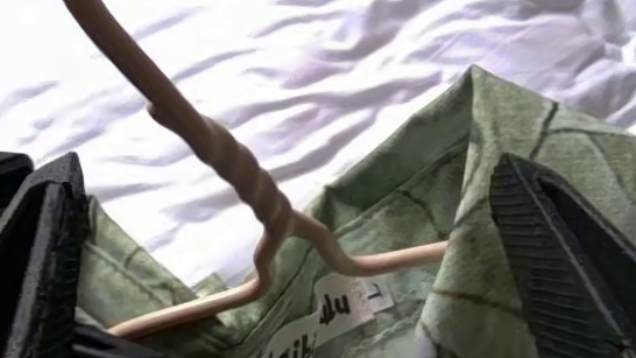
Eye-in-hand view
(1) Given 33 centimetres, is the surface at (195,82) nearer the camera than that? Answer yes or no.
Solution: No
(2) How far does the camera sit from the surface at (41,62)? A rough figure will do. Spell it out.
Solution: Sixty-nine centimetres
(3) For this image, is the surface at (377,33) less than 200 centimetres away from the camera? Answer yes or no.
Solution: Yes
(4) How much distance separates the camera from the surface at (522,33)? A rough figure will do. Spell it out.
Solution: Sixty-seven centimetres
(5) How far is the surface at (41,62) located from the surface at (195,82)? A rough figure will do. Spell it out.
Solution: Fifteen centimetres
(6) How far is the surface at (594,30) from me, looking through this camera? A rough figure will do. Spell it out.
Solution: Sixty-eight centimetres
(7) Give me the range from the camera to the surface at (282,42). A rough figure will do. Spell it out.
Solution: Sixty-eight centimetres
(8) the surface at (284,106) further than 80 centimetres from cam
Answer yes or no.
Solution: No
